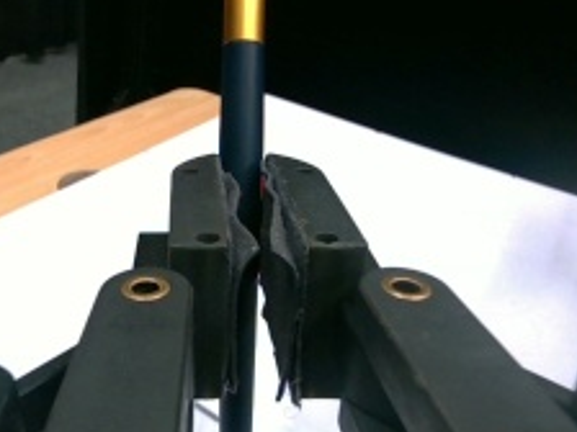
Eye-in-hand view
* **the spot at x=359, y=320 z distance from camera:** 0.079 metres.
* **nearer the camera, the spot at x=50, y=333 or the spot at x=153, y=75:** The spot at x=50, y=333.
* **the spot at x=405, y=371 range from camera:** 0.065 metres.
* **depth at the spot at x=96, y=258:** 0.315 metres.
* **camera range to the spot at x=122, y=196:** 0.378 metres.
* **the spot at x=42, y=78 distance from viewpoint:** 2.268 metres.
* **the spot at x=405, y=371 → the spot at x=42, y=78 length:** 2.519 metres.
* **line length the spot at x=153, y=75 to the spot at x=96, y=258:** 1.210 metres.
